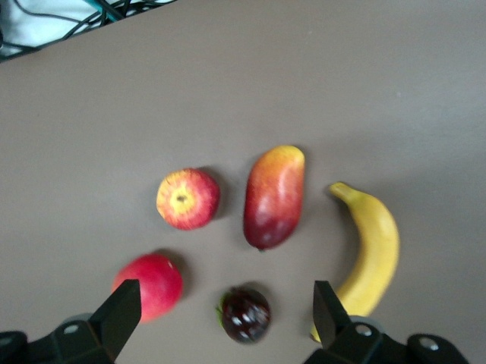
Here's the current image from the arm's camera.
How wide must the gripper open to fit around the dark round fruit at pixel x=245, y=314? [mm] 59
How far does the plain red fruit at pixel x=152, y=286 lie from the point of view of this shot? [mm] 327
